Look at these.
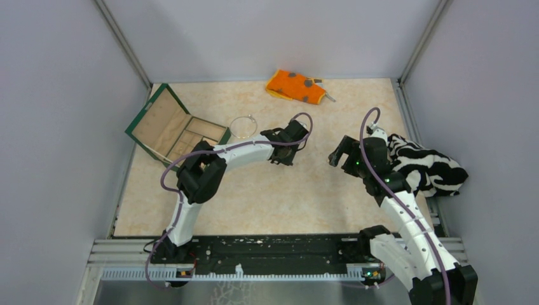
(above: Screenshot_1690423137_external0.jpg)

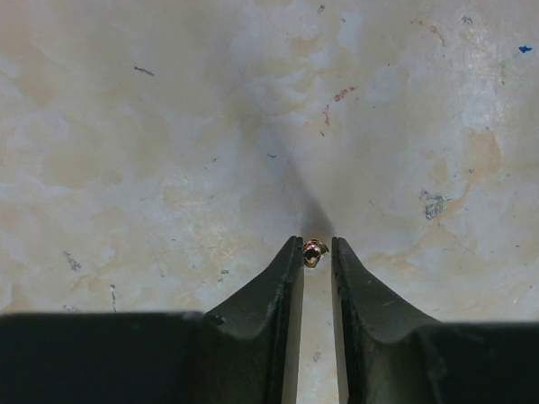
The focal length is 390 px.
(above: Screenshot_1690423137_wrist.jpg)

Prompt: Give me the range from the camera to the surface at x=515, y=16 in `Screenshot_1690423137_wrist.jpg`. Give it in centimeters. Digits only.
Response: 11.7

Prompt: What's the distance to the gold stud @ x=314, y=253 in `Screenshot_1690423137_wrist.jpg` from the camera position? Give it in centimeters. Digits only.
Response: 15.7

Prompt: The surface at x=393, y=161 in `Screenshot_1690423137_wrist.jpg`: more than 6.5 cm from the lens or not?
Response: Yes.

